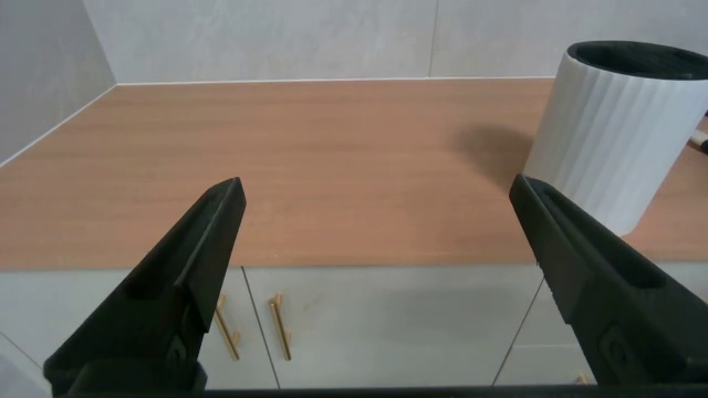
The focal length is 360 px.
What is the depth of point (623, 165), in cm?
38.3
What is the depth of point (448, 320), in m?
0.544
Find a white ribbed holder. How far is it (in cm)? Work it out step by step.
Position in the image: (621, 119)
Edges: (552, 91), (672, 163)
Span in pixels = sqrt((672 - 552)**2 + (163 - 91)**2) = 140 px
Physical span ~ 14.8 cm
Distance = focal length * physical span / span in pixels = 360 * 14.8 / 140 = 38.1 cm
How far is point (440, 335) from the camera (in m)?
0.578
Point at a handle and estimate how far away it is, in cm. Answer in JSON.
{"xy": [283, 335], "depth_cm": 52.9}
